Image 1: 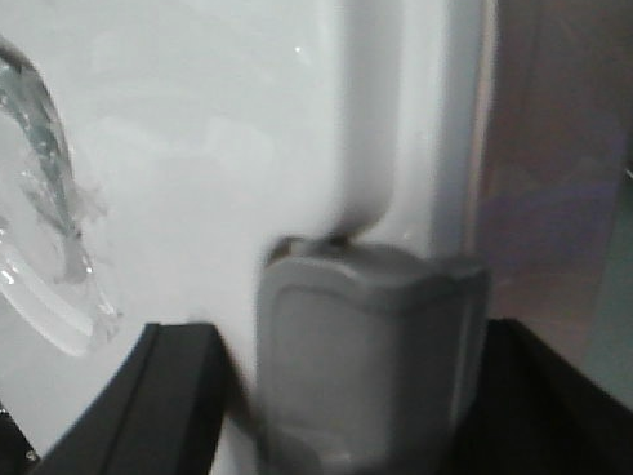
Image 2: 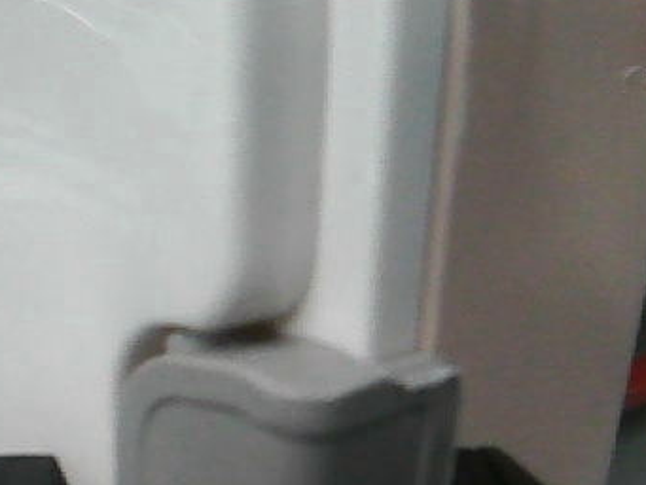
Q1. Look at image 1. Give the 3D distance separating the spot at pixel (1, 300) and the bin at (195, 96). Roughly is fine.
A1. 14 cm

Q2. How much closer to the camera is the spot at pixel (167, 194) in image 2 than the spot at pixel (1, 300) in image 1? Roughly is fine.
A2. 12 cm

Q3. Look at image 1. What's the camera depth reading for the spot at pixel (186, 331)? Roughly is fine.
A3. 10 cm

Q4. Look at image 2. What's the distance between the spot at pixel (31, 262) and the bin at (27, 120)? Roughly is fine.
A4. 2 cm

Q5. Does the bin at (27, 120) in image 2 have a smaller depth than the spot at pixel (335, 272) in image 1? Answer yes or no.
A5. no

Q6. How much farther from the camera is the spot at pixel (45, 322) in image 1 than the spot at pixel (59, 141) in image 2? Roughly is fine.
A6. 8 cm

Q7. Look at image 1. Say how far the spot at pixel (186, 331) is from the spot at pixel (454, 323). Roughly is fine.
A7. 4 cm

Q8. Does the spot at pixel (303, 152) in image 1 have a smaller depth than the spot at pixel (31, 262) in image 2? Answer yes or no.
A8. yes

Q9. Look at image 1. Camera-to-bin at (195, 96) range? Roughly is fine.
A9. 10 cm

